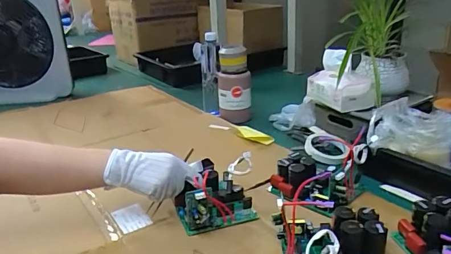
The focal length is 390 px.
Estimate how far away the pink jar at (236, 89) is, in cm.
104.9
